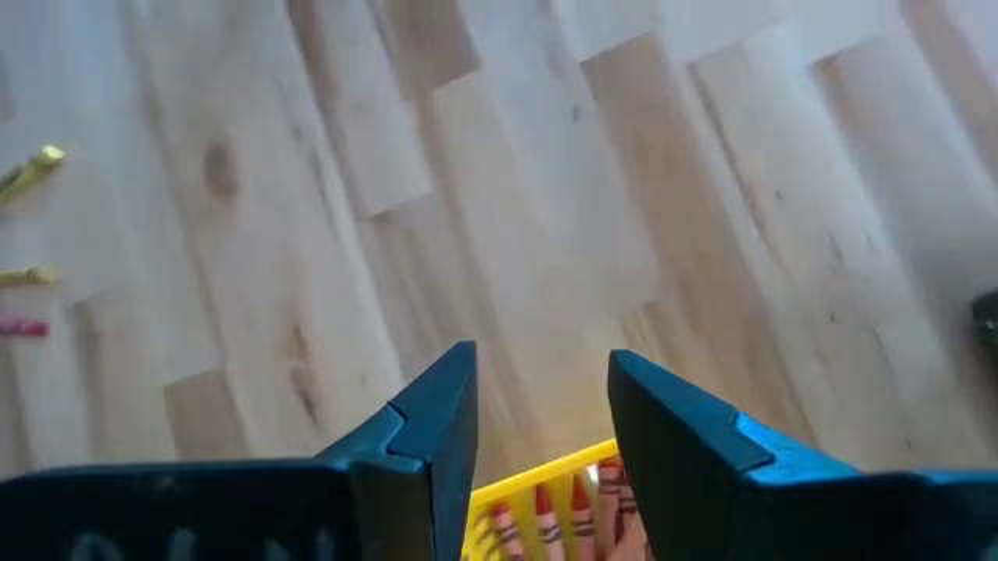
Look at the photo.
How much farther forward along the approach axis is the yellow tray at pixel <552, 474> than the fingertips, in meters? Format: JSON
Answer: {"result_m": 0.08}
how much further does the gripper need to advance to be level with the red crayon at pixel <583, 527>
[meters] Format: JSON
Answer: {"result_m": 0.07}
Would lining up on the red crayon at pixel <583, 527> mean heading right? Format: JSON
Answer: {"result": true}
